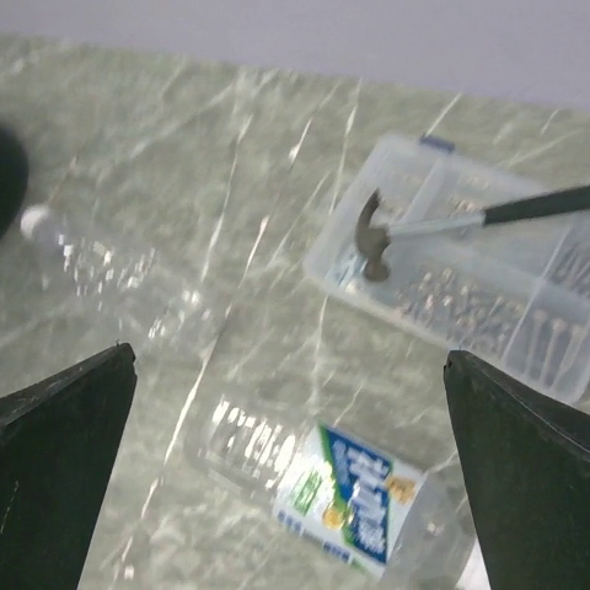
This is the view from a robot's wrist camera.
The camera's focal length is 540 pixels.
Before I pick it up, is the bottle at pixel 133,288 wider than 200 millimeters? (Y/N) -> N
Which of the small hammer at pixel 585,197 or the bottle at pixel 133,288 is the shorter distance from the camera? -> the small hammer
